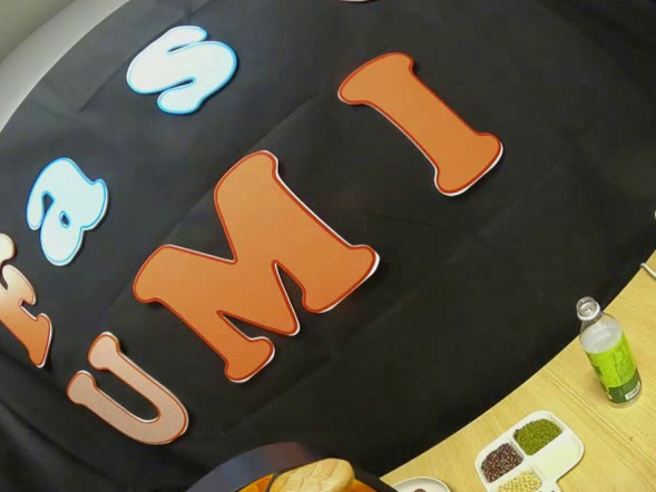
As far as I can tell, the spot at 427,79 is 56.0 cm from the camera.
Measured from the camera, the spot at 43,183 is 61.1 cm away.
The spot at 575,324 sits 57.4 cm from the camera.
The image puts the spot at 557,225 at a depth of 56.3 cm.
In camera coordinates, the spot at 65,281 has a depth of 63.3 cm.
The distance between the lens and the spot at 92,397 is 66.8 cm.
